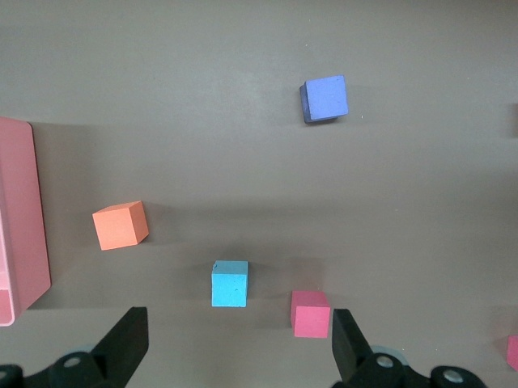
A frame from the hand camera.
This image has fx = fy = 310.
Prompt: Along the approach direction, how far must the gripper still advance to reach the resting block at (310, 306)? Measure in m. No need to be exact.
Response: 0.35 metres

Prompt: How far off is the blue block at (229, 274) from the hand's fingertips? Measure in m. No need to be exact.
Response: 0.36 metres

Prompt: sideways move needed to align with the resting block at (310, 306)? Measure in m. No need to be exact.
Response: 0.09 metres right

